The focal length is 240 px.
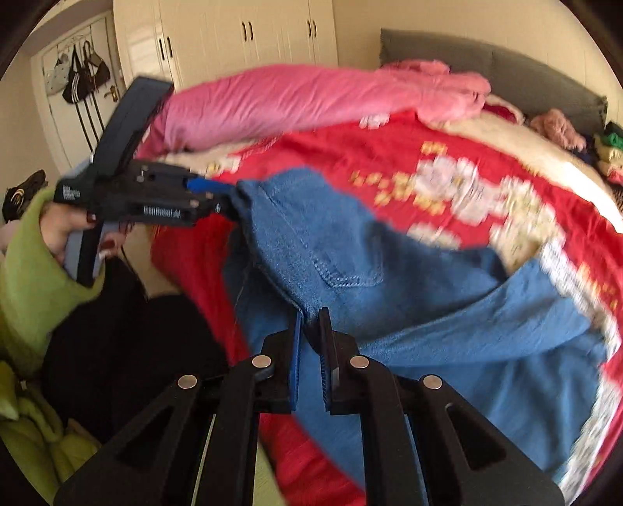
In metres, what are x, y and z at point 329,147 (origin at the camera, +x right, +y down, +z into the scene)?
(0.038, -0.200, 0.411)

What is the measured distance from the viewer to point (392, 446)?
0.133ft

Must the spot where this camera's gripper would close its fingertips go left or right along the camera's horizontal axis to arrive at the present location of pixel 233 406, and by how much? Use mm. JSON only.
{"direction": "left", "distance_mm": 22}

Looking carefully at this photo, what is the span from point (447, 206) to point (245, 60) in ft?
7.838

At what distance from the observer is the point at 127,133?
111 millimetres

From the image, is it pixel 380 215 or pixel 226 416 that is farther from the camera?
pixel 380 215

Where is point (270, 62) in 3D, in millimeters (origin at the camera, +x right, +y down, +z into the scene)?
(-388, -1944, 1792)

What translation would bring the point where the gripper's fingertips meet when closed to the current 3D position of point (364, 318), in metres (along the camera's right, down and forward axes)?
(0.034, 0.004, 0.019)

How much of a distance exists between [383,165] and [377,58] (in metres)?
2.467

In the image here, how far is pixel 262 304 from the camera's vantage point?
0.610 feet

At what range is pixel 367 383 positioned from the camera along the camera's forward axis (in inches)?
2.60

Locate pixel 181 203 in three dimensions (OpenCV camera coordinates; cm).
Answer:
(-8.7, -3.5, 14.3)

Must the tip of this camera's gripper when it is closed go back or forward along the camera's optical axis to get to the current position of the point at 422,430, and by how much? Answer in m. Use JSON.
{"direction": "back", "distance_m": 0.077}

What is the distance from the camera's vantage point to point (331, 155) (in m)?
0.395

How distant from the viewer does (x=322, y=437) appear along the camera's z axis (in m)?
0.127

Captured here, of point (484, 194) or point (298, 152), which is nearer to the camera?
point (484, 194)

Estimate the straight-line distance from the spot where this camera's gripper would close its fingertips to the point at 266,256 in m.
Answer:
0.049

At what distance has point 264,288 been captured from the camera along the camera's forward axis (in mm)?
191

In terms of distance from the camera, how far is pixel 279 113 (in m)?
0.510

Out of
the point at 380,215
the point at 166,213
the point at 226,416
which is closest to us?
the point at 226,416

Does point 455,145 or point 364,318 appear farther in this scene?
point 455,145

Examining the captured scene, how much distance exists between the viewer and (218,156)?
19.95 inches

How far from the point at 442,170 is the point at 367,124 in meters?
0.321

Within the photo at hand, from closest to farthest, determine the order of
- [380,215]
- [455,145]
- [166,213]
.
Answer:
[166,213]
[380,215]
[455,145]

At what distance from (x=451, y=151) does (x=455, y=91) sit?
104.4 cm

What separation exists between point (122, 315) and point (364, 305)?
241mm

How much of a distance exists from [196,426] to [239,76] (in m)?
0.682
